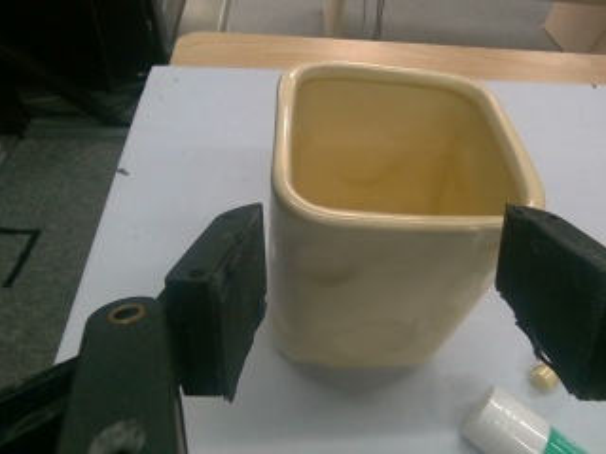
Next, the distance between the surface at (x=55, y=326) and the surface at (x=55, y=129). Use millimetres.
675 mm
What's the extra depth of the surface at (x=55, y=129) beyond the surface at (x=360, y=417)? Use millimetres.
1125 mm
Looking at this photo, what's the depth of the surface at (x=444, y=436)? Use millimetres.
176 mm
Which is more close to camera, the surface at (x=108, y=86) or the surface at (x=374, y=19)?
The surface at (x=108, y=86)
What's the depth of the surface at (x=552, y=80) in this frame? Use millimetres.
412 mm
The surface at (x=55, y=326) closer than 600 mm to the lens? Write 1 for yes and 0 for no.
0
